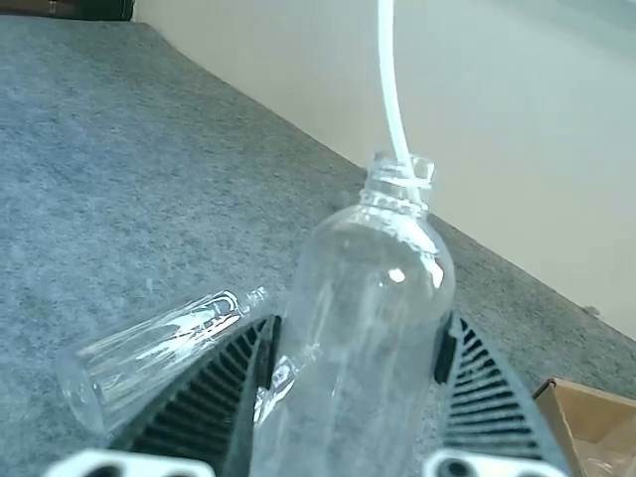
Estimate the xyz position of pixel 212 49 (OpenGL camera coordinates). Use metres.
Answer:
(-0.154, 0.248, -0.589)

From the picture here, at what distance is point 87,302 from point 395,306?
189 millimetres

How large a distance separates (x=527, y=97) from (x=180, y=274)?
0.33 m

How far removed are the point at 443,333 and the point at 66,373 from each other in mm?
181

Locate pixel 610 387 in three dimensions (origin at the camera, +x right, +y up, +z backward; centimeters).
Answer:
(21.4, -11.3, -34.2)

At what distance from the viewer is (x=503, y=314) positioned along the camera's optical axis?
374 mm

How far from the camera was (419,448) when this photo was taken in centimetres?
24.0

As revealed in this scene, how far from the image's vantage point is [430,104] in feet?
1.48

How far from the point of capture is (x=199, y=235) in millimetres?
327

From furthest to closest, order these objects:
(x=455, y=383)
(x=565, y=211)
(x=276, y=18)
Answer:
(x=276, y=18)
(x=565, y=211)
(x=455, y=383)

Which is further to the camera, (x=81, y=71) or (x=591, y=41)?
(x=81, y=71)

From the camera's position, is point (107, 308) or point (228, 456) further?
point (107, 308)

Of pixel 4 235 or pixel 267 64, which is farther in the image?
pixel 267 64

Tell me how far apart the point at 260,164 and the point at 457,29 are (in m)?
0.22

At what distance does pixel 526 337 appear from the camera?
0.36 m

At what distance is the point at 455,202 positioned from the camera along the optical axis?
1.525 feet

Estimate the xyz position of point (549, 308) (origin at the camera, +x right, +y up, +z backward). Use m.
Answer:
(0.196, -0.062, -0.403)

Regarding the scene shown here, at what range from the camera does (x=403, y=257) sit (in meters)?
0.14

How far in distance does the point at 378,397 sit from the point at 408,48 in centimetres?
39.3

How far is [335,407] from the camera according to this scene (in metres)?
0.14

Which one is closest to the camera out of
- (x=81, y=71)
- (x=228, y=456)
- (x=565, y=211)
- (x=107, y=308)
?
(x=228, y=456)

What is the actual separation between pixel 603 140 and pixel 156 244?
364mm

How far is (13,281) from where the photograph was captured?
0.24 meters
